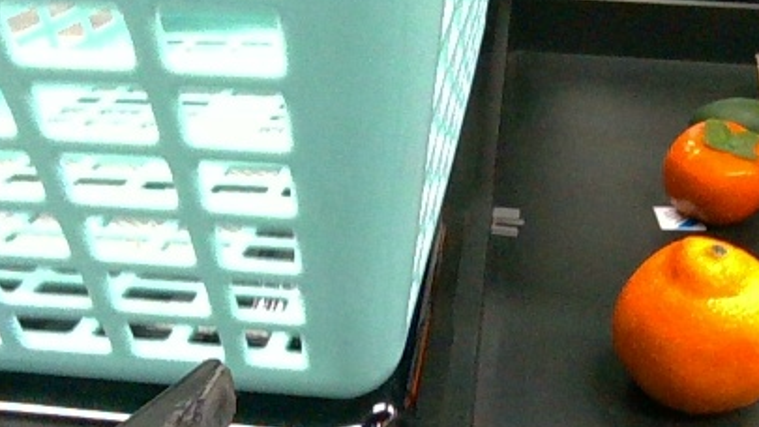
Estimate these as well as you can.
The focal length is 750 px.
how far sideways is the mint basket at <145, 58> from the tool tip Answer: The sideways correction needed to align the end effector with the mint basket at <145, 58> is 6.9cm to the left.
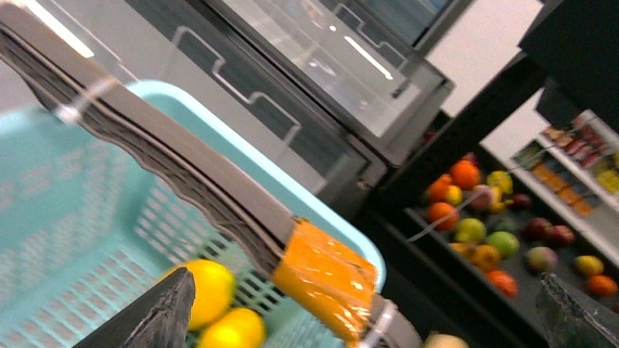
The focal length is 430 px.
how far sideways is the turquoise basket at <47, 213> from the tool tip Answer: The sideways correction needed to align the end effector with the turquoise basket at <47, 213> is 23.9cm to the left.
